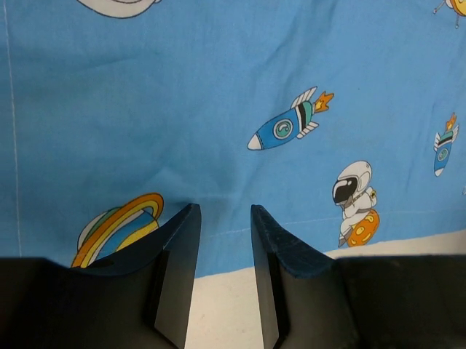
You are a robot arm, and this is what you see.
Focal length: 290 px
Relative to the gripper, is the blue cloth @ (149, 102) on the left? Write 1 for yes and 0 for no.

1

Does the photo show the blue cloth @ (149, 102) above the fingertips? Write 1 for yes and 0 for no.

1.

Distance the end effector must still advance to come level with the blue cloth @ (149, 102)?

About 0.8 in.

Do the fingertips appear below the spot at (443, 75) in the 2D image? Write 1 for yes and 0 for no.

1.

